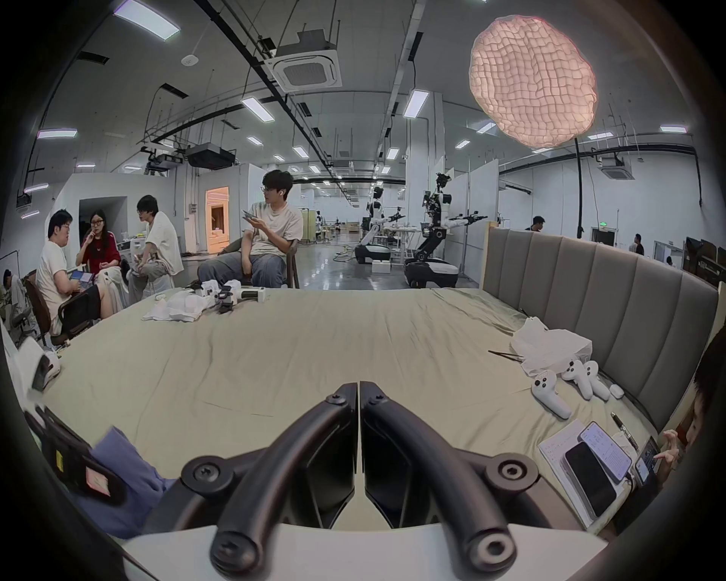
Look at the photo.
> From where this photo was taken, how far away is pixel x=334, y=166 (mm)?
7034 millimetres
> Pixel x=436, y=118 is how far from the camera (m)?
4.702 metres
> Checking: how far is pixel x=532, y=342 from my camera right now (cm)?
49.2 centimetres
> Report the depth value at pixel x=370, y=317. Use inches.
30.2 inches
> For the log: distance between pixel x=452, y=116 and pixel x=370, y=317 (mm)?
7388 millimetres
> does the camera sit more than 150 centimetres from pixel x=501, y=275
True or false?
false
